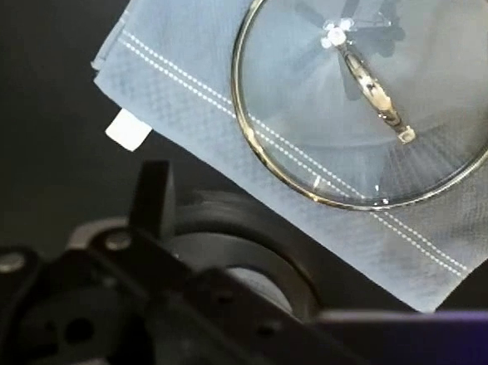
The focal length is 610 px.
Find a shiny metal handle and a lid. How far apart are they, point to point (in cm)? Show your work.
Shiny metal handle: pixel (373, 90), depth ≈ 48.1 cm
Lid: pixel (406, 68), depth ≈ 54.0 cm
Offset in the image plane ≈ 5.0 cm
Depth offset = 54.0 - 48.1 = 5.9 cm
Straight-line distance = √(offset in the image plane² + depth offset²) = √(5.0² + 5.9²) = 7.7 cm
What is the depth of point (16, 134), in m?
0.629
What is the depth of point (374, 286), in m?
0.603
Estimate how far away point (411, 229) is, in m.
0.579
